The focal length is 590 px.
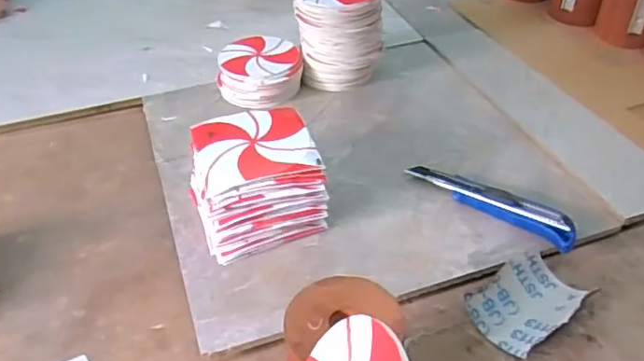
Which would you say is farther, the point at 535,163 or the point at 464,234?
the point at 535,163

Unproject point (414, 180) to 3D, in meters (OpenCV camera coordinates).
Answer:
(0.096, 0.000, 0.608)

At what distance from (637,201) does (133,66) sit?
626mm

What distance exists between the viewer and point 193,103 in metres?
0.731

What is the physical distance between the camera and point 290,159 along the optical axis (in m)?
0.513

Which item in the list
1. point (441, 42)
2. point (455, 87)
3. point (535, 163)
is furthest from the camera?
point (441, 42)

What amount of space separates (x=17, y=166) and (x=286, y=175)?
351 millimetres

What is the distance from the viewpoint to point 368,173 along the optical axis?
62.0cm

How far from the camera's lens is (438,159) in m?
0.631

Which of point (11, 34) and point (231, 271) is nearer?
point (231, 271)

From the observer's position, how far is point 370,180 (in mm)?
612

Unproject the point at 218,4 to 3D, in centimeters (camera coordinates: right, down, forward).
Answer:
(-16.4, -28.0, 92.5)

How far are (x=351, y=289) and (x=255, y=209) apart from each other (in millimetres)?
135

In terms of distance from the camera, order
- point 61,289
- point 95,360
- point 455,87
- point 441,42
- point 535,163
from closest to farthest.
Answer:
point 95,360 < point 61,289 < point 535,163 < point 455,87 < point 441,42

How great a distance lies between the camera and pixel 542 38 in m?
0.825

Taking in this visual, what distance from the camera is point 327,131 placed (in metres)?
0.681

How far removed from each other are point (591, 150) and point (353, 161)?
254 millimetres

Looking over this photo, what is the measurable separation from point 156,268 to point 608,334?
396 millimetres

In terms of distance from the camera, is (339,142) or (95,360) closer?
(95,360)

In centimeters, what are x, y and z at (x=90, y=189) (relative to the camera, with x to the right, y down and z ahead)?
(-25.3, 1.0, 63.9)

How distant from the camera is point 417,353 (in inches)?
18.95

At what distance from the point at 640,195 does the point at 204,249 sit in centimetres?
42.4

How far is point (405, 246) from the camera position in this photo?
539mm
